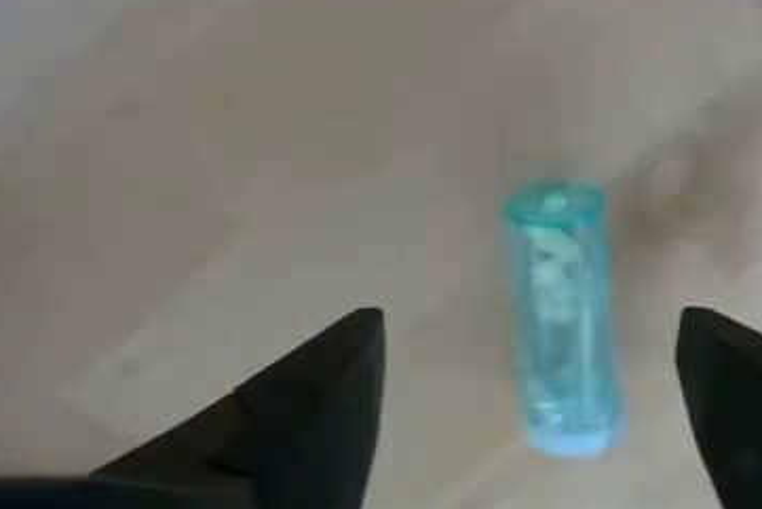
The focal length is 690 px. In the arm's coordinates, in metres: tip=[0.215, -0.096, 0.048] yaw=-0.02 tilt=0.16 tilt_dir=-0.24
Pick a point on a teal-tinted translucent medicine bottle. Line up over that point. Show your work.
Teal-tinted translucent medicine bottle: pixel (556, 210)
Going straight down, the gripper lands at: (469, 212)
Offset right in the picture ~ 0.019 m
Offset up in the picture ~ 0.002 m
Picture right, in the arm's axes = (cos(yaw), sin(yaw)) = (cos(-0.02), sin(-0.02)) = (1.000, -0.020)
Picture up, in the arm's axes = (-sin(yaw), cos(yaw)) = (0.020, 1.000)
Move = offset right * picture right + offset up * picture up = 0.019 * (1.000, -0.020) + 0.002 * (0.020, 1.000) = (0.019, 0.002) m
Goal = tip + move = (0.215, -0.096) + (0.019, 0.002) = (0.234, -0.094) m
Distance to move = sqrt(0.019**2 + 0.002**2) = 0.019 m
Lined up already (within 0.02 m)? 0.019 < 0.02, so yes
